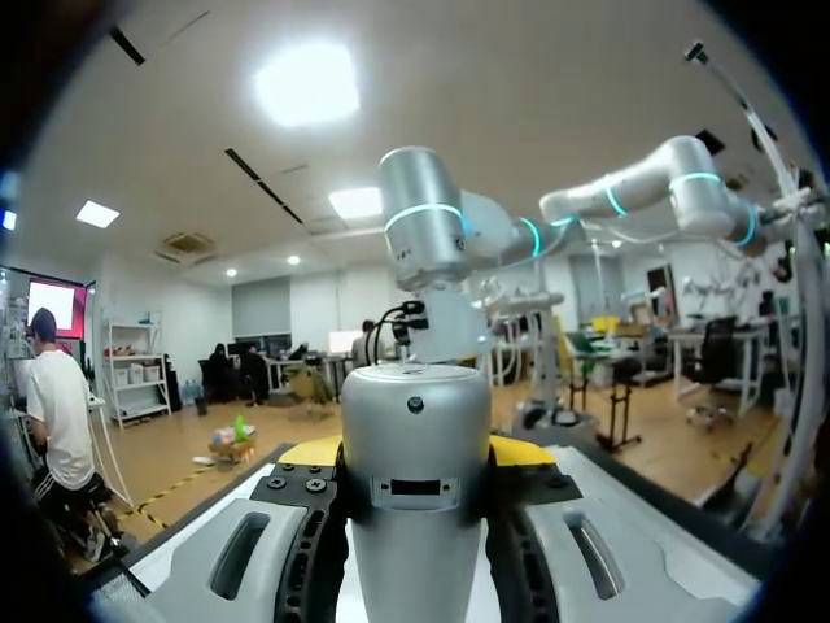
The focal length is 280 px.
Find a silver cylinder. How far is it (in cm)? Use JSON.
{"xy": [422, 197], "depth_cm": 30.1}
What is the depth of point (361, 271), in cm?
492.7
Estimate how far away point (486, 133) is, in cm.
191.3
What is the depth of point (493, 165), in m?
2.43
